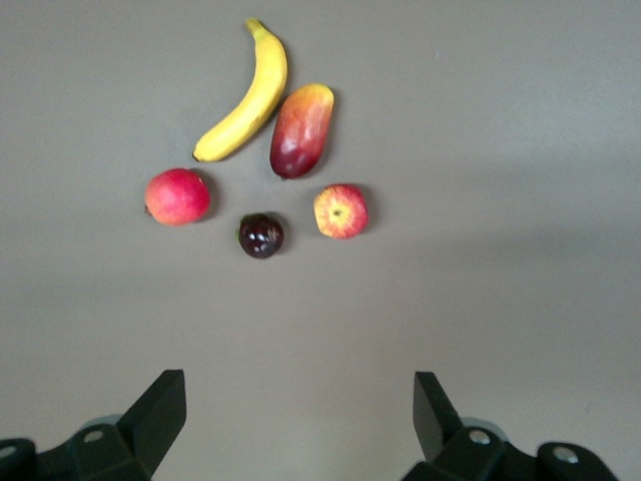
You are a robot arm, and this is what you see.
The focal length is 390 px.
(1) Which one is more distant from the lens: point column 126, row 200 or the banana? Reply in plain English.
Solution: point column 126, row 200
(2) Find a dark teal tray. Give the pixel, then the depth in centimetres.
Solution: There isn't a dark teal tray in this view.
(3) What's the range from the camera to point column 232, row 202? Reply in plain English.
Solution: The camera is 54.7 cm from point column 232, row 202.
